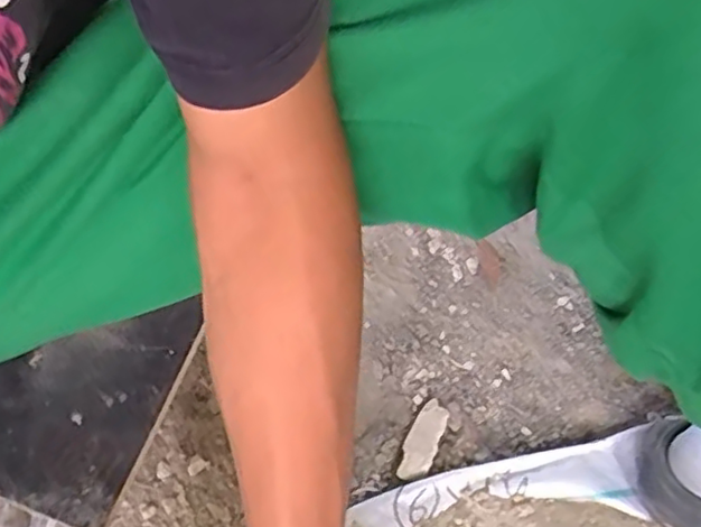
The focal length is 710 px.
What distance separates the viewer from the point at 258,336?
0.305m

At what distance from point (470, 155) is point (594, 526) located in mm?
374

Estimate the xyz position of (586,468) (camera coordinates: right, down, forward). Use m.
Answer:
(0.200, 0.174, 0.600)

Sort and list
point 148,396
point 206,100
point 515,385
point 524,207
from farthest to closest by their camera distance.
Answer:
point 515,385, point 148,396, point 524,207, point 206,100

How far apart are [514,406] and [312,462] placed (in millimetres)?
363

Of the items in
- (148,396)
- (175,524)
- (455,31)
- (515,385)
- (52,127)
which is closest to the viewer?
(455,31)

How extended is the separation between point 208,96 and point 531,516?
0.452 metres

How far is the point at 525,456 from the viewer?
600 mm

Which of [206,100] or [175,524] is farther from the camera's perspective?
[175,524]

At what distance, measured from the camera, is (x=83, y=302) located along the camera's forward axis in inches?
16.20

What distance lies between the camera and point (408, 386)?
2.107 feet

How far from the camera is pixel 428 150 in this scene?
0.330 metres

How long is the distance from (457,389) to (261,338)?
1.228ft

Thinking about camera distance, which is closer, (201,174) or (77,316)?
(201,174)

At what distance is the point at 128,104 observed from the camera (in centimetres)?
32.6

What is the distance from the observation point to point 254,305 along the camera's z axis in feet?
0.995

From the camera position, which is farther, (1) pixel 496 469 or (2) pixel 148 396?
(1) pixel 496 469

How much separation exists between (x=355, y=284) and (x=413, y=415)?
13.20 inches

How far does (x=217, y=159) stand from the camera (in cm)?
28.5

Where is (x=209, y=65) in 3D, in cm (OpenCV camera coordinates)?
(-4.9, -6.9, 24.7)

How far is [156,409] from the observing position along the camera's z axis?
494 millimetres

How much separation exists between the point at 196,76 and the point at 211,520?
0.434 meters

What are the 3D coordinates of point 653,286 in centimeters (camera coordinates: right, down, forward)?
(15.9, 1.2, 37.0)
